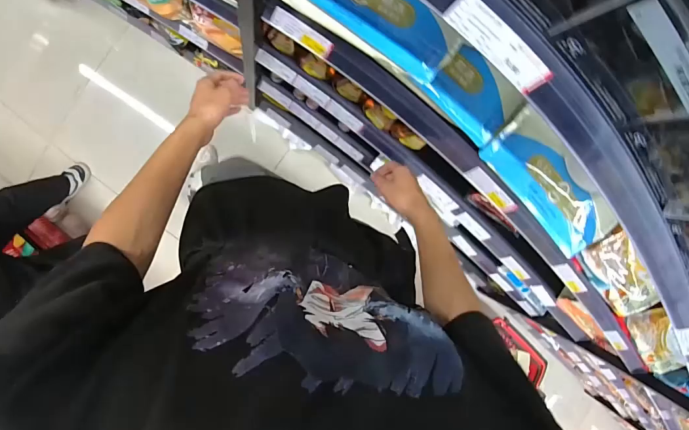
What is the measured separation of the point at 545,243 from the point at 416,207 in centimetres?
24.6

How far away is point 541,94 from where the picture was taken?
0.32 meters

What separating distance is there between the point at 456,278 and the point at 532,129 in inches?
8.82

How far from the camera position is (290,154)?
1.41 m

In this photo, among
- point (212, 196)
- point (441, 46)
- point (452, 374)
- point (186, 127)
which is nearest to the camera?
point (452, 374)

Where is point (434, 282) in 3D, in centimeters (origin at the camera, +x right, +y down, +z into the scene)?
(12.9, 9.2, 55.0)

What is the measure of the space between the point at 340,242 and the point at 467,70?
27.9cm

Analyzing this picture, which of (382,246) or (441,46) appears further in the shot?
(382,246)

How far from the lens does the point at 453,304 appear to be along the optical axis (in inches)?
19.71

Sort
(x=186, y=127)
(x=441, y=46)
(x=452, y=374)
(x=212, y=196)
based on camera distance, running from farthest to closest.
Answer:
(x=212, y=196)
(x=186, y=127)
(x=441, y=46)
(x=452, y=374)

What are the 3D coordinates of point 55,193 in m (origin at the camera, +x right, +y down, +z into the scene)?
(-0.899, -0.068, 1.030)

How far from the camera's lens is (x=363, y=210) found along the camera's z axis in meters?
1.48

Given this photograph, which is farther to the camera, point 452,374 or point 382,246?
point 382,246

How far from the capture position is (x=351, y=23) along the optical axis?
17.68 inches

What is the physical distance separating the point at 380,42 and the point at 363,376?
371mm

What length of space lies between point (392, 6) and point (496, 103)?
0.18m

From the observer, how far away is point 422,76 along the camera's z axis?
457 mm

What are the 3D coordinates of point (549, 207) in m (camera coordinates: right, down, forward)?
(0.314, -0.010, 0.554)

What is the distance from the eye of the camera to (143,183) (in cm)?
42.9

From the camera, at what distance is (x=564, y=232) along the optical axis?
0.58m

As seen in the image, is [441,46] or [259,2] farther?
[259,2]

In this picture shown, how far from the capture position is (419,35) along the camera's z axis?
17.40 inches

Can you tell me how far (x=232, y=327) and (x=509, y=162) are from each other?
0.44m
